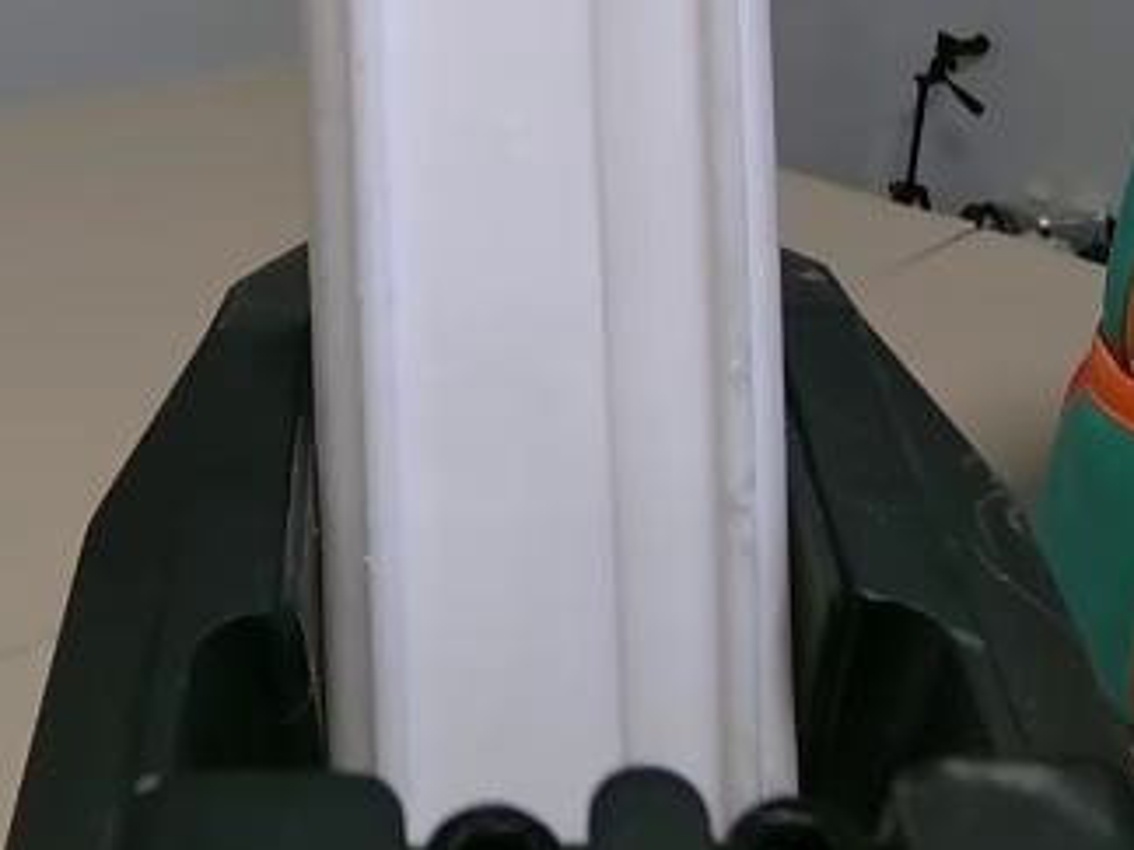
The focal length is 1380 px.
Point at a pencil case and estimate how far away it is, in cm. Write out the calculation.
Position in the image: (540, 187)
Edge pixels: (314, 288), (776, 272)
Size in the image = sqrt((776 - 314)^2 + (288 - 272)^2) = 462 px
True size: about 2.8 cm
Distance from the camera = focal length * true size / size in the image = 1380 * 2.8 / 462 = 8.4 cm
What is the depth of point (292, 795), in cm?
6.4
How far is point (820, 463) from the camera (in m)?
0.086
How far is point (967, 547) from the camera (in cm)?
7.9
